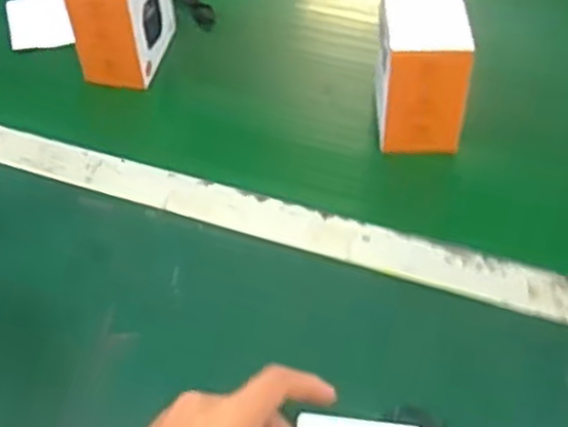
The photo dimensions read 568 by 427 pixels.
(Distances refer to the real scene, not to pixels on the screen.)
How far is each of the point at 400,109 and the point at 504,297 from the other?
166 mm

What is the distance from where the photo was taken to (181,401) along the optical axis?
0.42 metres

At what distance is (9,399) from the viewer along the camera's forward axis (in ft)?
1.74

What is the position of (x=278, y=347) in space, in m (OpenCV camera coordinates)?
(-0.004, 0.095, 0.562)

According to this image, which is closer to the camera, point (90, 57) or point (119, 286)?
point (119, 286)

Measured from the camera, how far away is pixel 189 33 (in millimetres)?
797

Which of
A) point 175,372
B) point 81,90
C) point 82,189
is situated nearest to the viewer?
point 175,372

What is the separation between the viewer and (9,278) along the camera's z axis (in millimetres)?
565

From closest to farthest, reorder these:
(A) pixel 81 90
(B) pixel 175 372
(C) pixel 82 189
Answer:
(B) pixel 175 372 → (C) pixel 82 189 → (A) pixel 81 90

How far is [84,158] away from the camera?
2.172ft

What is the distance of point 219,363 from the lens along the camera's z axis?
55.5 centimetres

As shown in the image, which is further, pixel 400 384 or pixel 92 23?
pixel 92 23

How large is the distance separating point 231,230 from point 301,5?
0.984ft

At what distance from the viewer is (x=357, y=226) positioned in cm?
60.8

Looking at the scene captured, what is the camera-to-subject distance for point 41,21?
0.80 metres

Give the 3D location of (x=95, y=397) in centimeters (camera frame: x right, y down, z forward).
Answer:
(-13.1, 12.8, 54.0)

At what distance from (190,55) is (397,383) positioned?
1.346 ft

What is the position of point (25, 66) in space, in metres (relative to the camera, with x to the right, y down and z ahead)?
(-0.266, -0.151, 0.779)

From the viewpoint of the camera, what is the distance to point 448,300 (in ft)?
1.89

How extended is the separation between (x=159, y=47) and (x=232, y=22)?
8.8cm

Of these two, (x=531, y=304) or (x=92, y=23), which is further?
(x=92, y=23)

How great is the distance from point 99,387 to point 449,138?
33.1 cm

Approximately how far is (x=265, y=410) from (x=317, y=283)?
171 mm
